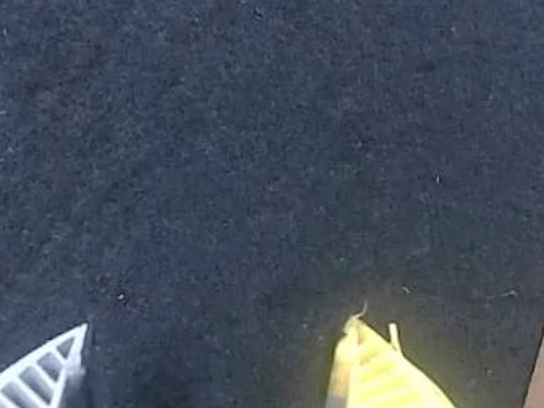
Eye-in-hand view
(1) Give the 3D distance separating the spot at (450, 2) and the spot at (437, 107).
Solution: 4.0 cm.
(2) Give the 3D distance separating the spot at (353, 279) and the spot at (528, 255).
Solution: 5.3 cm.
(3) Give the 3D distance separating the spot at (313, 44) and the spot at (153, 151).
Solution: 6.0 cm.
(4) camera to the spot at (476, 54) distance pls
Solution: 23.5 cm.
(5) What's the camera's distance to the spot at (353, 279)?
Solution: 18.9 cm.
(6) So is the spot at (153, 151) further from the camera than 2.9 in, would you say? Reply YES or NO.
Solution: YES.
